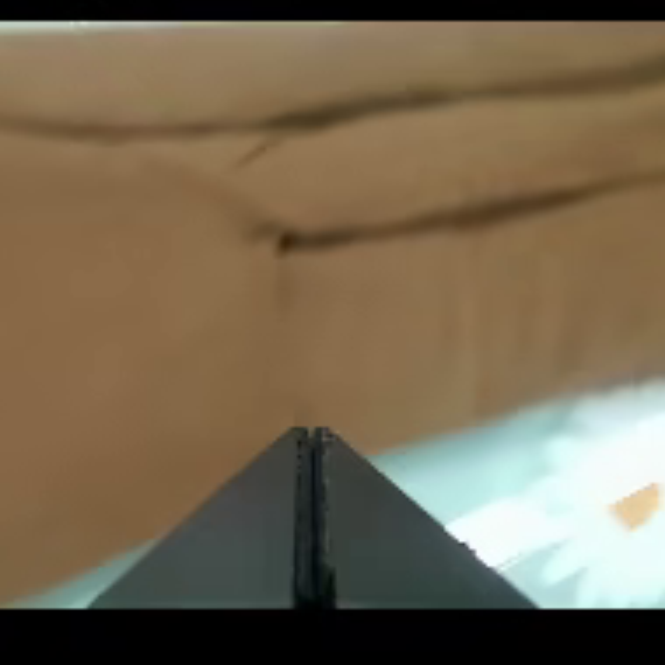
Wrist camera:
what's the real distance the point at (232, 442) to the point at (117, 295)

Around 6.7 cm, point to point.

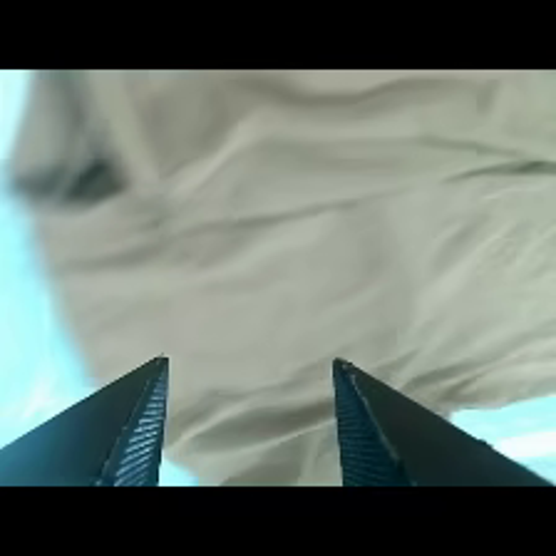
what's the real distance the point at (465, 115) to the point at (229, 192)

Around 11.0 cm, point to point.

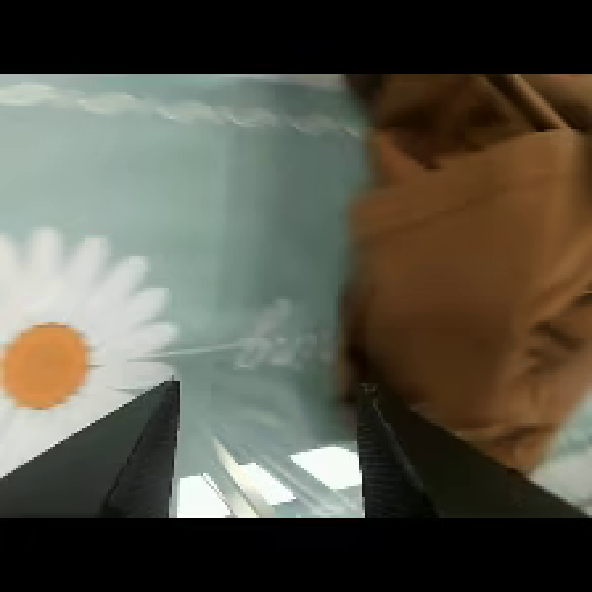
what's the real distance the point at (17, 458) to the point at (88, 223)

Around 10.6 cm, point to point.

